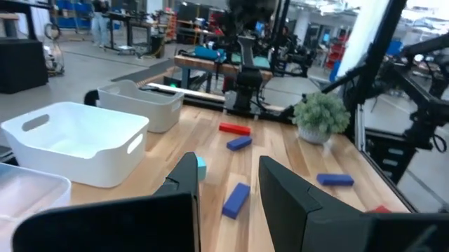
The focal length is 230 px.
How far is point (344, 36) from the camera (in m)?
3.86
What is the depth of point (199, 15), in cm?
418.7
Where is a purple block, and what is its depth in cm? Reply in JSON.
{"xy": [240, 192], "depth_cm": 39.9}
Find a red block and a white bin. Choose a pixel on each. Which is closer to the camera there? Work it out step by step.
Red block: pixel (239, 129), depth ≈ 64.3 cm
White bin: pixel (123, 98), depth ≈ 55.0 cm
Comparison: 55.0 < 64.3
Closer: white bin
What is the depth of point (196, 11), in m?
4.16
